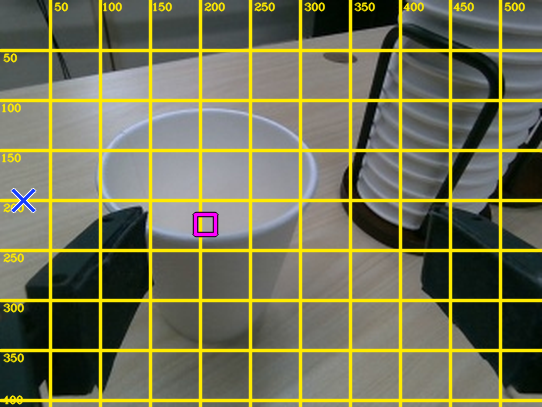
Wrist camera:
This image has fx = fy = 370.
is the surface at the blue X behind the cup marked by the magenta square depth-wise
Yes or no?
Yes.
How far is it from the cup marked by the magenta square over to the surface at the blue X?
14.7 centimeters.
